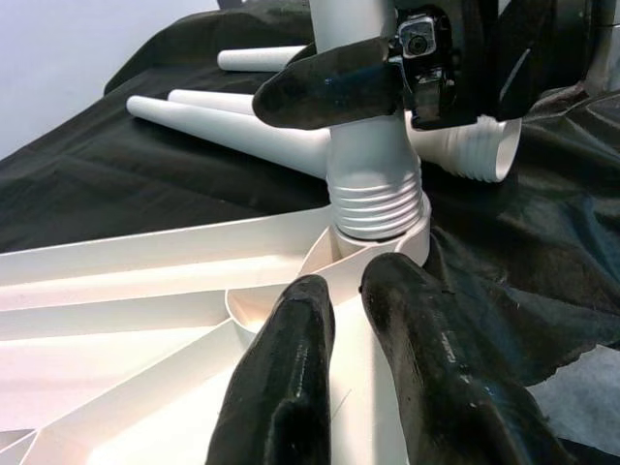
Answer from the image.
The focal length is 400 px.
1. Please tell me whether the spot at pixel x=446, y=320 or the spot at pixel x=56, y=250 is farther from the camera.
The spot at pixel x=56, y=250, I'd say.
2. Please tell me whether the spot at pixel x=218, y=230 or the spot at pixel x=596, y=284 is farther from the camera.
The spot at pixel x=218, y=230, I'd say.
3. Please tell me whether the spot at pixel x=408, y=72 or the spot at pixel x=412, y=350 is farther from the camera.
The spot at pixel x=408, y=72, I'd say.
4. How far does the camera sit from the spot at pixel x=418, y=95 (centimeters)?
Roughly 14.6 centimeters.
